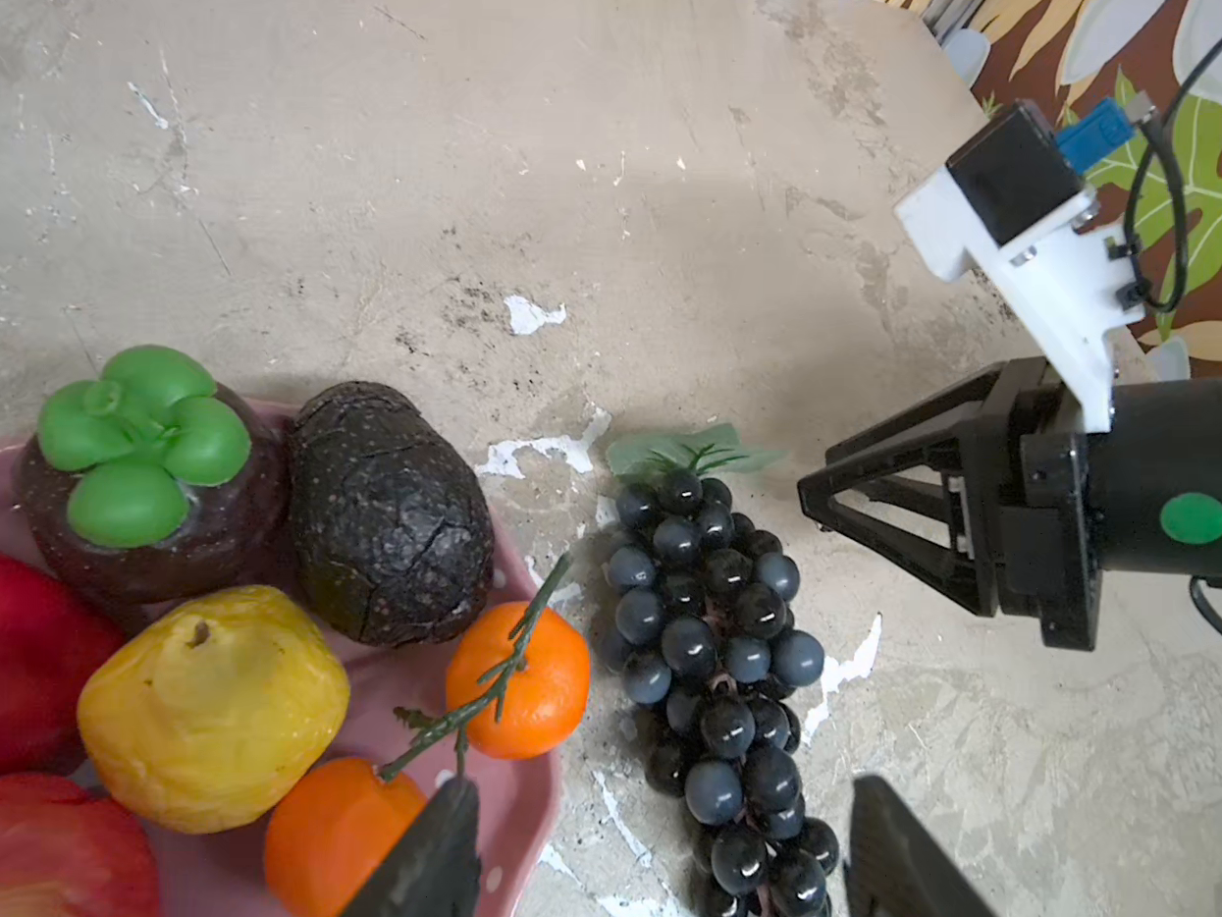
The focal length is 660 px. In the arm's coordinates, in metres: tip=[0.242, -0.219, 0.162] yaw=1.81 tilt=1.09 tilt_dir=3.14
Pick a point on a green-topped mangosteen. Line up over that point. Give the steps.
Green-topped mangosteen: at (149, 477)
Spot straight below the gripper: (467, 862)
Gap right in the image ≈ -0.100 m
Gap up in the image ≈ 0.072 m
Image right, in the arm's axes = (cos(yaw), sin(yaw)) = (cos(1.81), sin(1.81)) = (-0.237, 0.972)
Image up, in the arm's axes = (-sin(yaw), cos(yaw)) = (-0.972, -0.237)
Move = gap right × image right + gap up × image up = -0.100 × (-0.237, 0.972) + 0.072 × (-0.972, -0.237) = (-0.046, -0.114) m
Goal = tip + move = (0.242, -0.219) + (-0.046, -0.114) = (0.196, -0.333) m
Distance to move = √((-0.046)² + (-0.114)²) = 0.123 m
Lined up already (within 0.02 m)? 0.123 ≥ 0.02, so no
